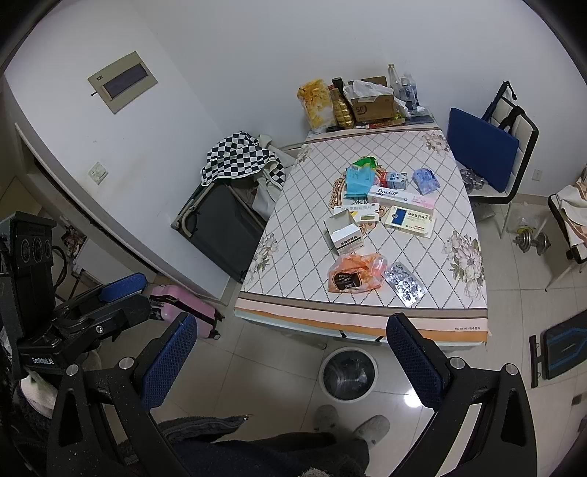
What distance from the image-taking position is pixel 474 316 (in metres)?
0.354

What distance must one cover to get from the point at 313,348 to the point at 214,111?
62.76 inches

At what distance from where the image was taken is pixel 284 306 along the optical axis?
57.4cm

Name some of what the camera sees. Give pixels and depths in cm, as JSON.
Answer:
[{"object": "orange wrapper", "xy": [354, 273], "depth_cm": 49.8}, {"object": "diamond-pattern cloth", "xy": [293, 235], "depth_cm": 70.5}, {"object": "black liner", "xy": [347, 375], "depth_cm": 94.6}, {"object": "open white box", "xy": [345, 233], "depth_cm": 53.4}, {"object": "teal packet", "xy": [357, 181], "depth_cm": 68.3}, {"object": "pink suitcase", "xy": [183, 304], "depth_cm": 120.7}]

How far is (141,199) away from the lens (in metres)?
0.984

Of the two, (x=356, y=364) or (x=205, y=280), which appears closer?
(x=356, y=364)

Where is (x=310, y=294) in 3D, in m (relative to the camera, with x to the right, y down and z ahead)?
(0.051, 0.112, 0.565)

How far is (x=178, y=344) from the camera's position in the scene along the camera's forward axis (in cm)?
10.8

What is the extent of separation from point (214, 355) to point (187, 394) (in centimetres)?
38.9

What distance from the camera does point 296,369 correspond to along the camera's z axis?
1120mm

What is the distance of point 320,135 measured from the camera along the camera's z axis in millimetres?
1007

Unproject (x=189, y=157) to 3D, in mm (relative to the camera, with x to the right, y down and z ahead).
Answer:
(-619, -561, 1208)

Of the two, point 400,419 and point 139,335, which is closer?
point 400,419

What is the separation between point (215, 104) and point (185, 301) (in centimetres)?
126.2

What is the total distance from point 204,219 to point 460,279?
48.28 inches

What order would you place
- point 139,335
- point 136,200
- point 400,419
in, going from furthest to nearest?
point 139,335 > point 136,200 > point 400,419

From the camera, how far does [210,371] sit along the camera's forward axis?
1.290 metres

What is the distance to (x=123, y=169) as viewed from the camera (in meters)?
0.867
